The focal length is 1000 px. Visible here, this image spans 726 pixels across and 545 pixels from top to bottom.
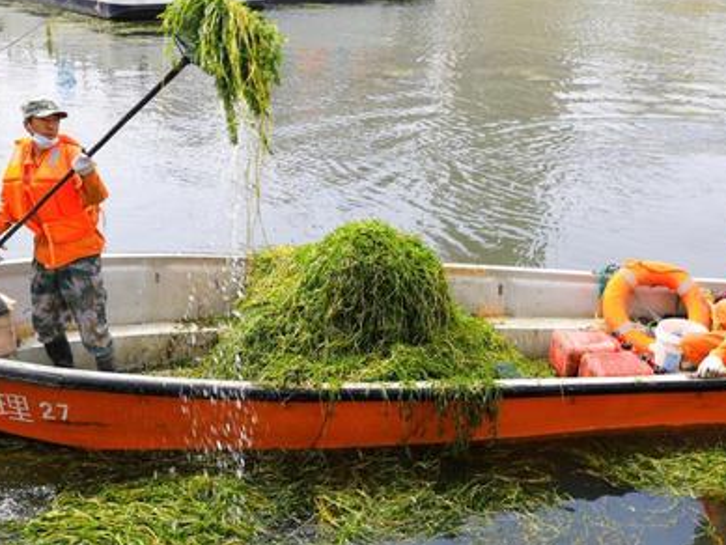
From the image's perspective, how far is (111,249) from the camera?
1140 centimetres

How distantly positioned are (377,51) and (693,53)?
8.22 metres

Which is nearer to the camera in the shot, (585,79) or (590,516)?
(590,516)

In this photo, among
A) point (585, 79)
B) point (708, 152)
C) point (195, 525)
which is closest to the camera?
point (195, 525)

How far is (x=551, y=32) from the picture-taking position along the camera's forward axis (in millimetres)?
28662

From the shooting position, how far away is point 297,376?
22.5ft

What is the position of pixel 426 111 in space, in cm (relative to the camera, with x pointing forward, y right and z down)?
(1870, 119, -302)

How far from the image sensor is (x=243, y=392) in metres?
6.68

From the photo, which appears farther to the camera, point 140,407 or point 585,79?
point 585,79

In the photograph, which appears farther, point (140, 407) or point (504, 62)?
point (504, 62)

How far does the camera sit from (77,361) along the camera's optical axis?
7.76 m

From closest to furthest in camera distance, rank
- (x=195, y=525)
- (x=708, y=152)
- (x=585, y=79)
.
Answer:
1. (x=195, y=525)
2. (x=708, y=152)
3. (x=585, y=79)

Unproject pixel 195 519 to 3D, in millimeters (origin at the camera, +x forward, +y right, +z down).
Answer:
(6391, -1070, 1578)

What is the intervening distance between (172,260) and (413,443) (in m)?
2.66

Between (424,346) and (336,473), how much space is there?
1082 mm

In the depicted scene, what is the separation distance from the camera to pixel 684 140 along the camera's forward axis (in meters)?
17.0

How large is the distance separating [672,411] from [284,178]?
813 centimetres

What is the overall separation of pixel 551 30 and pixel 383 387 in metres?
24.2

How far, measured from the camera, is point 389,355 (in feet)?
22.9

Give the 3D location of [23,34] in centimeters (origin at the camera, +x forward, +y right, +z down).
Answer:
(2617, -882, -618)

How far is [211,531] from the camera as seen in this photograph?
6.35 metres

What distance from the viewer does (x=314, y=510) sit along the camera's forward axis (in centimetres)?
662

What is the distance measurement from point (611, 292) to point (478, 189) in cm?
593
